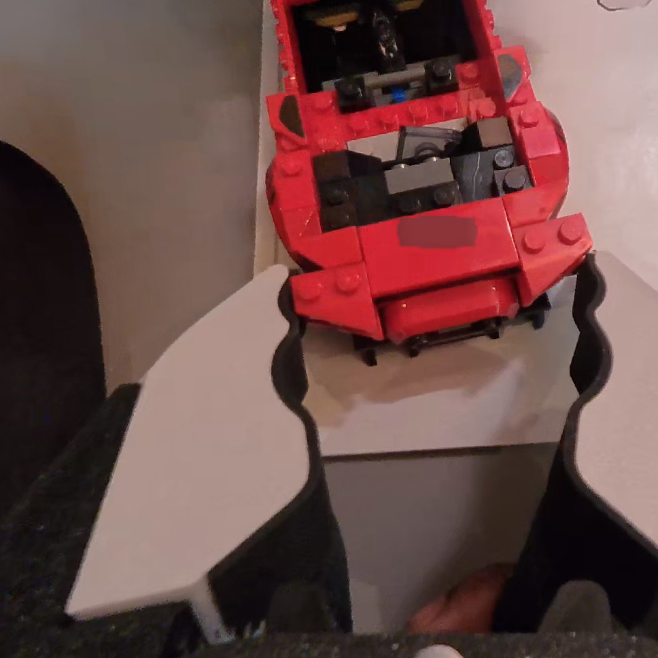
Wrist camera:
Ranking the booklet @ (629,216) and the spot at (122,56) by depth, the farther comes out as the spot at (122,56).
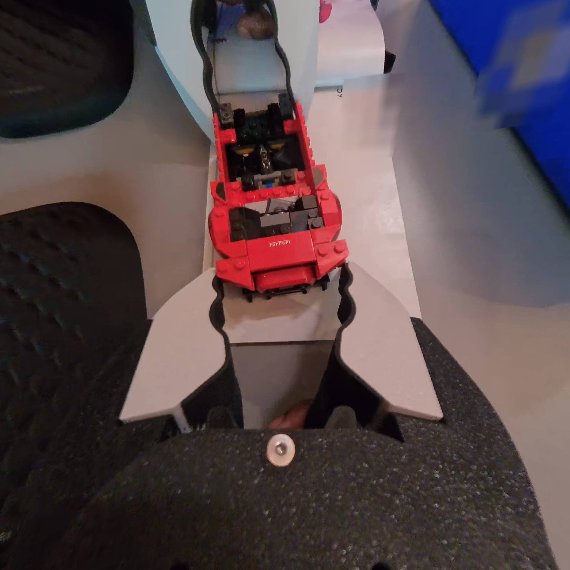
Ranking the spot at (328,70) and the car @ (277,253) by depth, the farther comes out as the spot at (328,70).
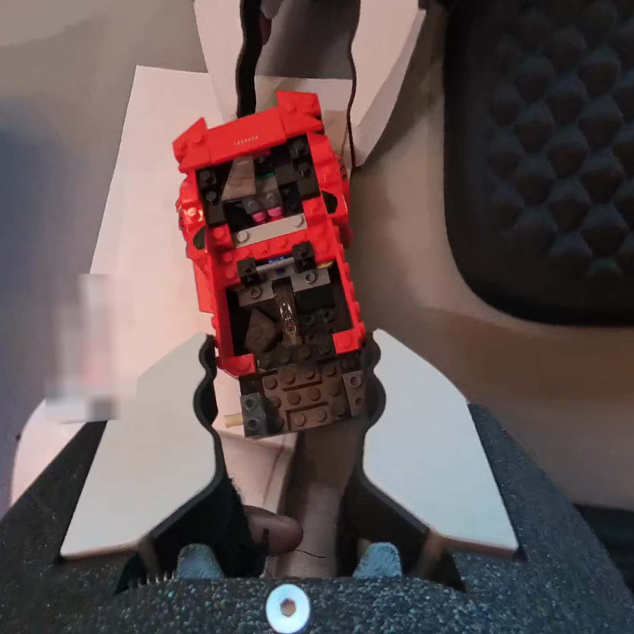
Ranking the spot at (10,106) and the spot at (356,553) by depth, the farther comes out as the spot at (10,106).
